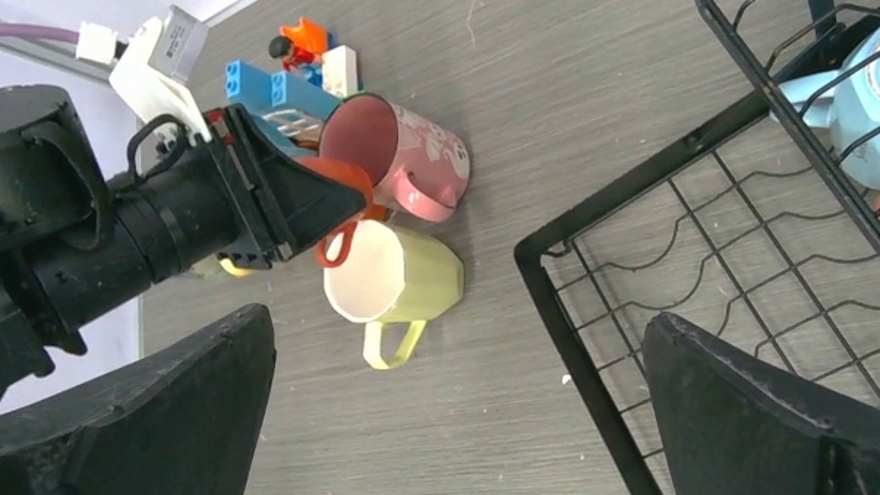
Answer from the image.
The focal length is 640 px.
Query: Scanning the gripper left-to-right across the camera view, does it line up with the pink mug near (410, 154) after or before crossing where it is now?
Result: Before
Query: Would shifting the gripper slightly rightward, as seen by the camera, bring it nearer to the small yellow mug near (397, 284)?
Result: No
